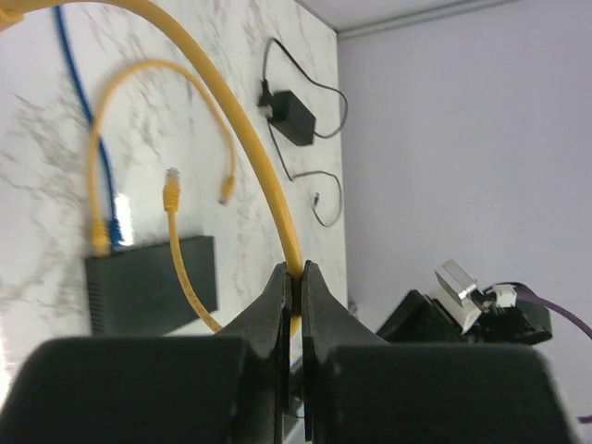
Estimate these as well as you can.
For point 336,239 and point 272,29, whose distance to the camera is larger? Answer in a sentence.
Point 336,239 is deeper.
Quick one: how much further out is point 437,258 than point 511,336 (centimeters)? Answer in a sentence.
The gap is 48.7 cm.
Which one is closer up, point 97,313 or point 178,227? Answer in a sentence.
Pretty sure it's point 97,313.
Report the depth value at point 289,132. Use centimeters. Tell me briefly.
About 64.7 cm from the camera.
What distance separates point 289,132 from point 97,313 (centimeters)? Tell me briefly.
Close to 42.9 cm.
